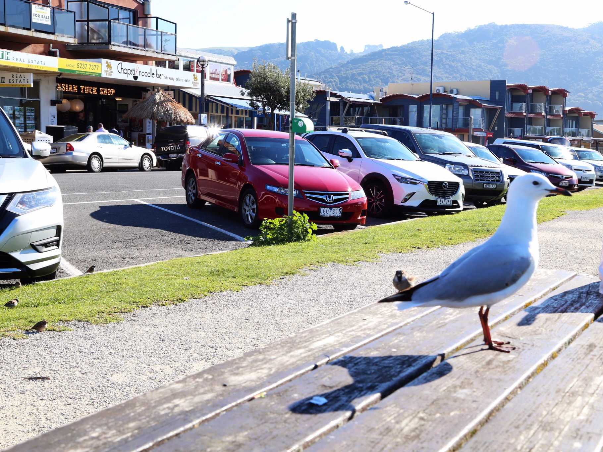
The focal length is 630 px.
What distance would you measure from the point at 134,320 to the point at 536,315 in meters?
3.22

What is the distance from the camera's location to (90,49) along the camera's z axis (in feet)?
104

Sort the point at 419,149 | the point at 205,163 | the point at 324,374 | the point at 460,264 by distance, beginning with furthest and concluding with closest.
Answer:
the point at 419,149 → the point at 205,163 → the point at 460,264 → the point at 324,374

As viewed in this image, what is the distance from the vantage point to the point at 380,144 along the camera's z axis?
13909mm

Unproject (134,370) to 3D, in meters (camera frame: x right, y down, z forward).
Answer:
(-1.06, 0.91, 4.03)

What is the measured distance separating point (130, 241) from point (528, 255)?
7.74m

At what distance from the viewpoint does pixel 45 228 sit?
6186 millimetres

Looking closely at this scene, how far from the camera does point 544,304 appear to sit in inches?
119

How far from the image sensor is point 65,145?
22.5m

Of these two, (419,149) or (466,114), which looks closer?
(419,149)

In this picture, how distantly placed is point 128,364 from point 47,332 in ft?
3.19

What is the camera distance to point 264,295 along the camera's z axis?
5.78 m

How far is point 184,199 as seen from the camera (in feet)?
47.7

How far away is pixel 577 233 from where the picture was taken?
32.0ft

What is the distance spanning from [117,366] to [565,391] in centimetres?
294

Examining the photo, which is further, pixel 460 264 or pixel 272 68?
pixel 272 68

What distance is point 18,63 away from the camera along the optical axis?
2695cm

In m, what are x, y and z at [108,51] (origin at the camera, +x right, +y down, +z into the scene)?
(-9.78, -8.86, 32.24)

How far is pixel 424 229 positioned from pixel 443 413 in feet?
27.3

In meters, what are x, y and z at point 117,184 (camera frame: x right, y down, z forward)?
(-4.91, -1.11, 16.98)

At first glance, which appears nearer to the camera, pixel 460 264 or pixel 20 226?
pixel 460 264

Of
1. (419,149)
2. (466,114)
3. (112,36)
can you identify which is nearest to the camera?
(419,149)

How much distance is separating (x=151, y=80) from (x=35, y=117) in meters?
6.54
